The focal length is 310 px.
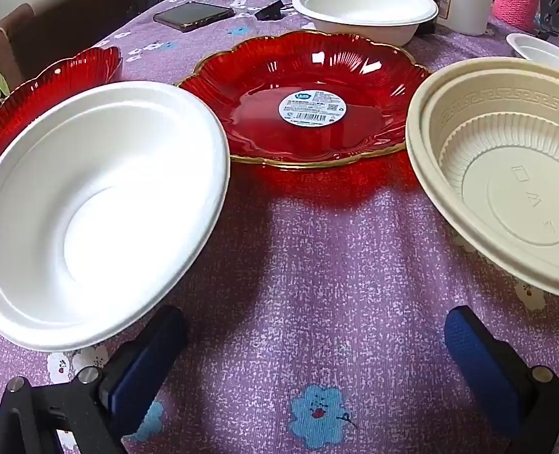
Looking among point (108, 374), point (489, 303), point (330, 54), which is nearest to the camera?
point (108, 374)

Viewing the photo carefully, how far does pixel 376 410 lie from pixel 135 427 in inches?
3.09

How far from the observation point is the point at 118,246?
0.425ft

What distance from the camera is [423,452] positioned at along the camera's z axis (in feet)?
0.253

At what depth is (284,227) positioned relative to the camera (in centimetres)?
13.8

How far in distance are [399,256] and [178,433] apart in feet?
0.376

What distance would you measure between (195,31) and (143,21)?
0.527 ft

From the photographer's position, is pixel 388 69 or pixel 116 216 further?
pixel 388 69

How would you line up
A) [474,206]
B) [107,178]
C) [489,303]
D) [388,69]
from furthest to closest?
[388,69] → [107,178] → [474,206] → [489,303]

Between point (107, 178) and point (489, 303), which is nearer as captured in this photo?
point (489, 303)

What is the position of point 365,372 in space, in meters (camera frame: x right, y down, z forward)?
(0.030, 0.052, 0.098)

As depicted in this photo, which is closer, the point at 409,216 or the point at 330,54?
the point at 409,216

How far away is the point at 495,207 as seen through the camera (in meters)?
0.126

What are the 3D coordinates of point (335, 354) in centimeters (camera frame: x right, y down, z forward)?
(1.9, 4.7, 10.4)

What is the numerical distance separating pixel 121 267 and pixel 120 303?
0.161 ft

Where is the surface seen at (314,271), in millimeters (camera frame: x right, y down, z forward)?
(14, 18, 124)

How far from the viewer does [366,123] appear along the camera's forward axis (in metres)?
0.173

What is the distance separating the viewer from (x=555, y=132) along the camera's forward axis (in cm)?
12.3

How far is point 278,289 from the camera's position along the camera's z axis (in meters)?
0.121

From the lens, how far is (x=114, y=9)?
1088 millimetres

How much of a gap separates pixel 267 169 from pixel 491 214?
0.117 meters

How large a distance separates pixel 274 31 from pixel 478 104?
23.8 cm

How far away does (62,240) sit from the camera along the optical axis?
0.132 meters
